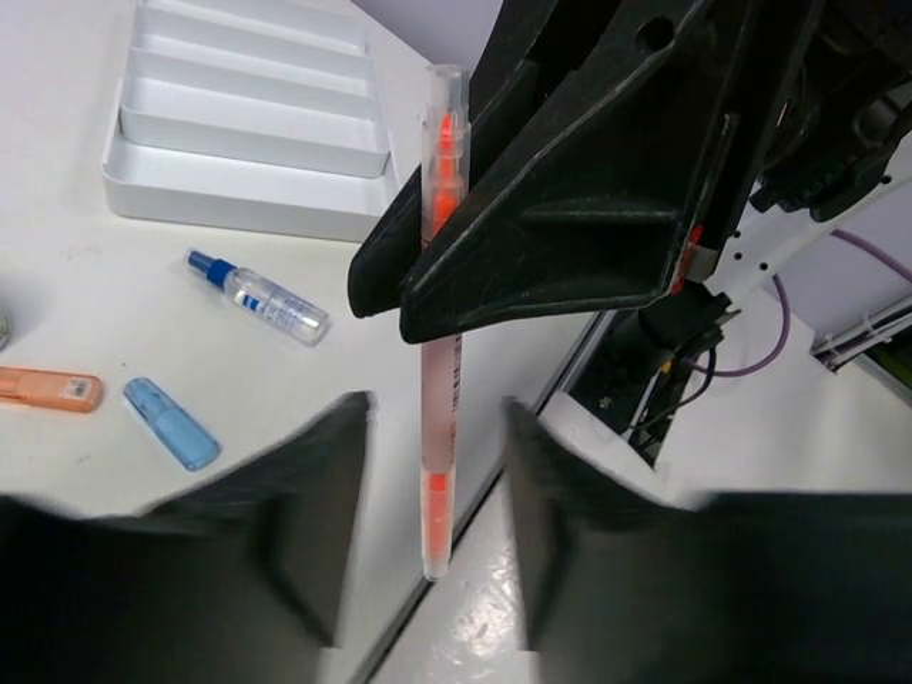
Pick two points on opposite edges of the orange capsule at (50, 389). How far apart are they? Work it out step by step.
Actual size ≈ 2.6 cm
Edge pixels: (49, 407), (53, 370)
Apparent size = √((53 - 49)² + (407 - 370)²) = 37 px
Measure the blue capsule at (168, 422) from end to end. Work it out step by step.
Actual size ≈ 8.8 cm
Edge pixels: (128, 382), (210, 464)
Apparent size = √((210 - 128)² + (464 - 382)²) = 116 px
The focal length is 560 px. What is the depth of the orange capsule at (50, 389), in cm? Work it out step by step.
Depth = focal length × actual size / apparent size = 560 × 2.6 / 37 = 39.4 cm
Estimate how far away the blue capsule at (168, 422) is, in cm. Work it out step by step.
Depth = focal length × actual size / apparent size = 560 × 8.8 / 116 = 42.5 cm
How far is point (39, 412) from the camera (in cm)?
38.9
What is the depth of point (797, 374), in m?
0.75
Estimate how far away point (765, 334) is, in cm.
76.7
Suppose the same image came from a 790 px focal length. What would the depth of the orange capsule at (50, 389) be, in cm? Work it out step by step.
Depth = focal length × actual size / apparent size = 790 × 2.6 / 37 = 55.5 cm
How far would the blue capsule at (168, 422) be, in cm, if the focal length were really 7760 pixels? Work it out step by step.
Depth = focal length × actual size / apparent size = 7760 × 8.8 / 116 = 588.7 cm
